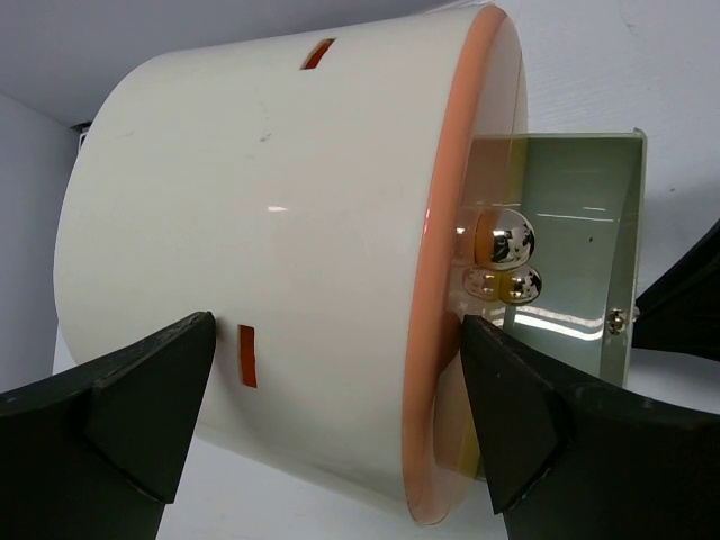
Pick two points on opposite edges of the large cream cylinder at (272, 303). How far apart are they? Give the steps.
Physical size ≈ 16.0 cm
Endpoints: (251, 457), (311, 32)
Size in the image = √((311 - 251)² + (457 - 32)²) = 429 px
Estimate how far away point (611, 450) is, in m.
0.06
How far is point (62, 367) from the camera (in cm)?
54.5
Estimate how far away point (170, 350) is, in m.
0.11
